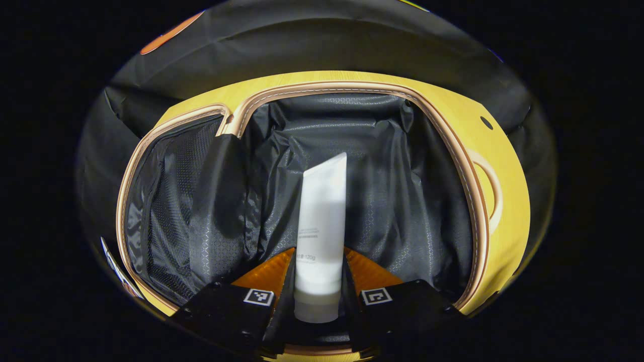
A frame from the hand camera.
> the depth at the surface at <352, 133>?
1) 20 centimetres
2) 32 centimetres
1
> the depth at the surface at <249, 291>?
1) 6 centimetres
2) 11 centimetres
1
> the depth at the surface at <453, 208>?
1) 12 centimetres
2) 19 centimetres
1
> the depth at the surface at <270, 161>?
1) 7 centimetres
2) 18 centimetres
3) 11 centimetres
2
